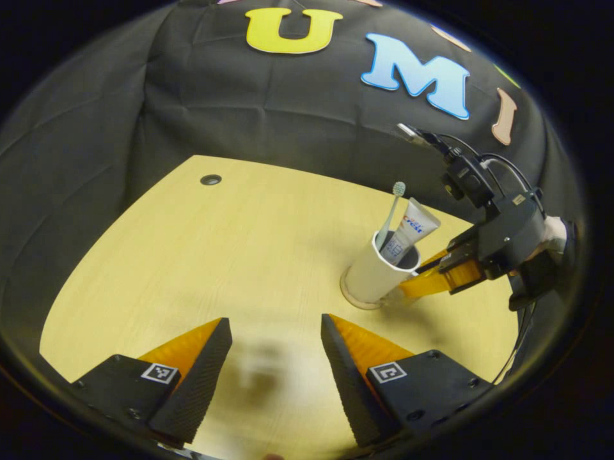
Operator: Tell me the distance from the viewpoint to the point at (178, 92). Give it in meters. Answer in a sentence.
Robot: The point at (178, 92) appears at a camera distance of 0.558 m.
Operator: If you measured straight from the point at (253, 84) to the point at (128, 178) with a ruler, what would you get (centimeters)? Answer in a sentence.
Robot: The real-world distance between the point at (253, 84) and the point at (128, 178) is approximately 76.8 cm.
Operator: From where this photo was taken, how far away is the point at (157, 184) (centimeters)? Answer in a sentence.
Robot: The distance between the lens and the point at (157, 184) is 45.3 cm.
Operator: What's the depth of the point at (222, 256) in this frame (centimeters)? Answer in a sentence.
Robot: The z-distance from the camera to the point at (222, 256) is 33.8 cm.
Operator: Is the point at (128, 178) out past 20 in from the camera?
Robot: yes
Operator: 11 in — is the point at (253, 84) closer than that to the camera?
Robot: no
